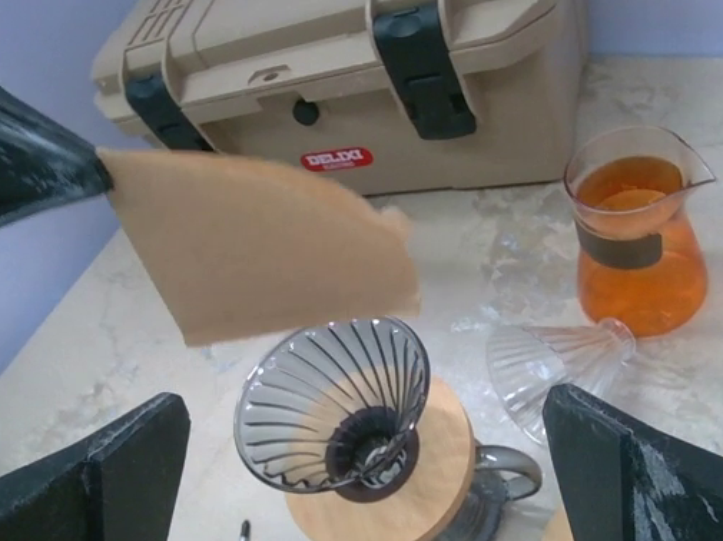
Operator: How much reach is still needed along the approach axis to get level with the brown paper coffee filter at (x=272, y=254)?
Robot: Around 10.1 cm.
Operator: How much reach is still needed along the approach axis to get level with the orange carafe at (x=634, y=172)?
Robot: Around 27.3 cm.
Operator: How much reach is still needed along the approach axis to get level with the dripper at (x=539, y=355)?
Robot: Around 23.0 cm.
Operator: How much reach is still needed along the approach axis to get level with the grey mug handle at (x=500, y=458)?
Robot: Around 11.6 cm.
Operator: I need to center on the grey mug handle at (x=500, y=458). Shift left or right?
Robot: Right.
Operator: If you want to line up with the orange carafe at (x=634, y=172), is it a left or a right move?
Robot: Right.
